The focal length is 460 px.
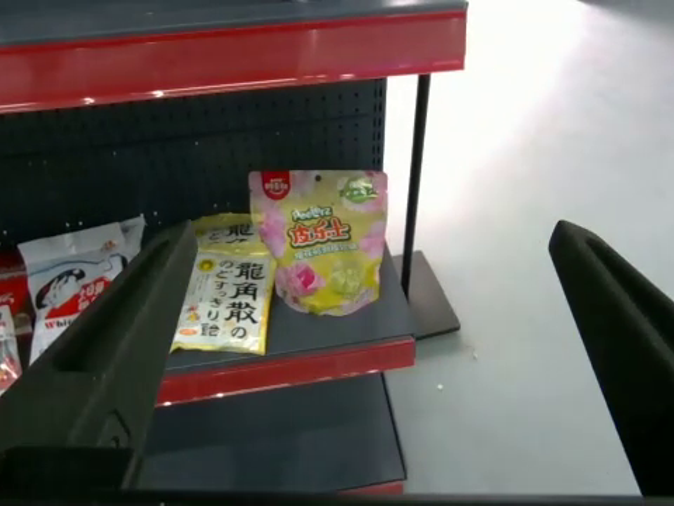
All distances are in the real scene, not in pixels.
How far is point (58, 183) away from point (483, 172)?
133.3 cm

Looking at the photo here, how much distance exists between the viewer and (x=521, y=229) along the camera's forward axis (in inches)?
57.54

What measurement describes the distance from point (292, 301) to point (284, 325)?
3.5cm

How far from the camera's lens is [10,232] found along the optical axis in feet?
2.47

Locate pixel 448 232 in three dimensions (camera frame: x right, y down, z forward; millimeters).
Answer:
(352, -62, 1453)

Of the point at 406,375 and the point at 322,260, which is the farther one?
the point at 406,375

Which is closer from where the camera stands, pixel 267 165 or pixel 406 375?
pixel 267 165

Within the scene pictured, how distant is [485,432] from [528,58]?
174.1 cm

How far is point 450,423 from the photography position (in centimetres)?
105.0

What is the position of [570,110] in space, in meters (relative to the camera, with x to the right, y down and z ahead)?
(0.941, -0.572, 1.851)

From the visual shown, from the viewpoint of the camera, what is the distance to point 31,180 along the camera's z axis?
2.283ft

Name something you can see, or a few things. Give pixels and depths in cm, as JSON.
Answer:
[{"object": "snack bags", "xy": [232, 287], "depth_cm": 66.4}]

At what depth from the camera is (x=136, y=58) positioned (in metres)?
0.30

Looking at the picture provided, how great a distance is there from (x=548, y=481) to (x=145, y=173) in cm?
99.7

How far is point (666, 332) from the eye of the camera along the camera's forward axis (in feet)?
0.29

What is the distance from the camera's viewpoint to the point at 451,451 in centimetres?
100.6

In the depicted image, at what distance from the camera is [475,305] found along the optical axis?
1.27m

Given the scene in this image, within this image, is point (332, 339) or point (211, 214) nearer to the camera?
point (332, 339)
